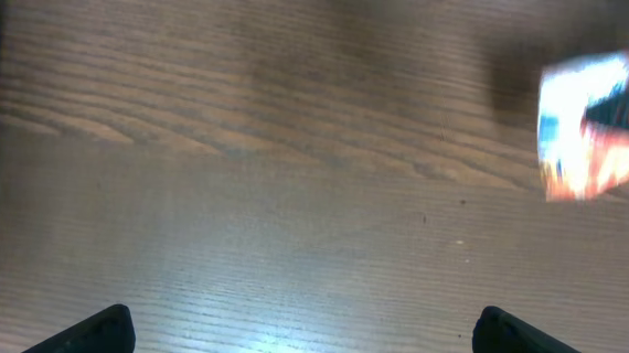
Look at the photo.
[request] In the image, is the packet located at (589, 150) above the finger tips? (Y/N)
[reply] Y.
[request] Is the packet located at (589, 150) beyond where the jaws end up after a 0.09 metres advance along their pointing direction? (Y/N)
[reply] Y
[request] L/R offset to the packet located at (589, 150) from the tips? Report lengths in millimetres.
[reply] My estimate is 191 millimetres right.
